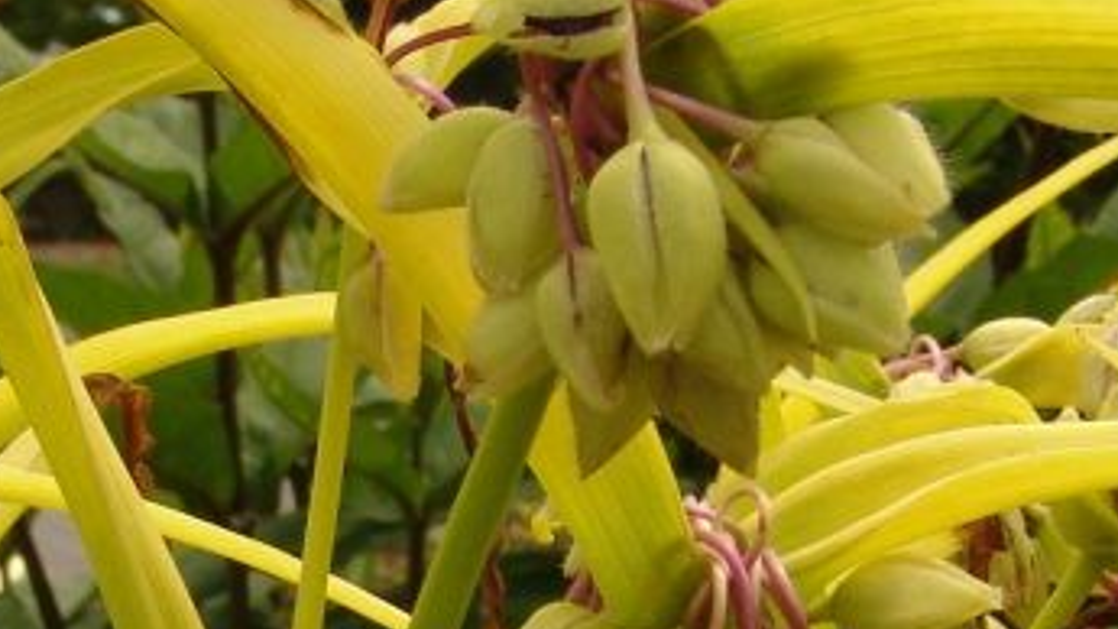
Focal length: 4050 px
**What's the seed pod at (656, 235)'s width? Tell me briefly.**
About 0.7 centimetres, judging by the image.

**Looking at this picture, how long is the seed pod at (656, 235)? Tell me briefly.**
Estimated 1.1 centimetres.

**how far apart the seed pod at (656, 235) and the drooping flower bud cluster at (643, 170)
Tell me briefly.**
It comes to 0.4 centimetres.

